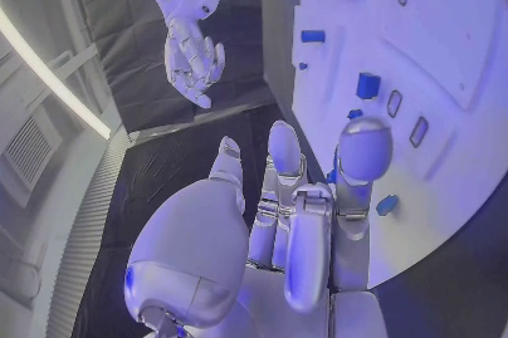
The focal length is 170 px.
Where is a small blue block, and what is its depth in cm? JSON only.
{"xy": [369, 86], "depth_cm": 14.3}
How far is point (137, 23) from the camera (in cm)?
85.2
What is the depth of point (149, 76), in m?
1.113
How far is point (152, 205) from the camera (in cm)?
110.3
